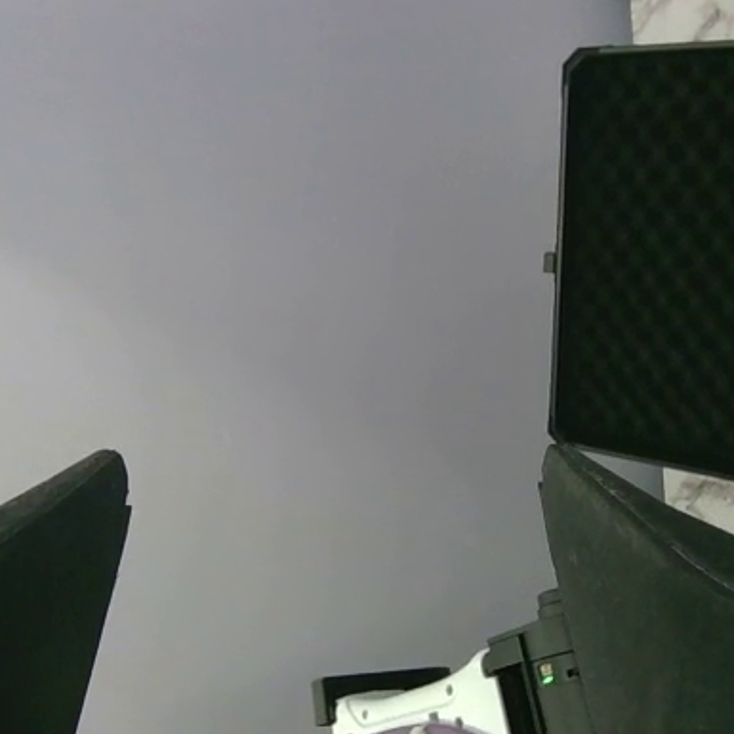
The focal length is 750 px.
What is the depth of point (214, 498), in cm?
86.4
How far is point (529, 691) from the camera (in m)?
0.343
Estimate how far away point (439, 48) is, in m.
0.896
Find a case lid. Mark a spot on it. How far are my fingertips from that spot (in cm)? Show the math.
Where the fingertips would meet: at (334, 456), depth ≈ 14.9 cm
Case lid: at (715, 214), depth ≈ 56.9 cm
Forward = object depth - fingertip depth = 56.9 - 14.9 = 42.0 cm
Right of the fingertips ≈ 27.5 cm
Down from the fingertips ≈ -12.9 cm
Distance = √(forward² + right² + down²) = √(42.0² + 27.5² + (-12.9)²) = 51.8 cm
